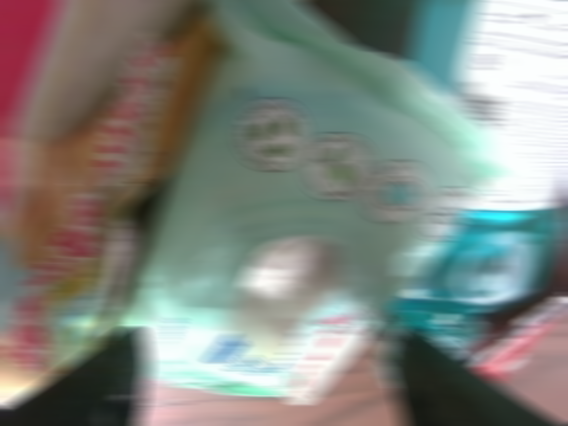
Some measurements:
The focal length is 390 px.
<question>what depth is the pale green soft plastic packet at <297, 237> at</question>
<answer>8.8 cm.</answer>
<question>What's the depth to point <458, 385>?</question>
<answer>6.7 cm.</answer>
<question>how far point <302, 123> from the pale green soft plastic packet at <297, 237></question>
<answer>2.5 cm.</answer>
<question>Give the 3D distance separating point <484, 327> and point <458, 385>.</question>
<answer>9.1 cm.</answer>
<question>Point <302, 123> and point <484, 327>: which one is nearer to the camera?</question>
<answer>Point <302, 123>.</answer>
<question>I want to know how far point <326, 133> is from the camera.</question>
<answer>8.3 cm.</answer>
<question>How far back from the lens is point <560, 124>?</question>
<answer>11.8 cm.</answer>
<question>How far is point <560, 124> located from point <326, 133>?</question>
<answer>8.2 cm.</answer>
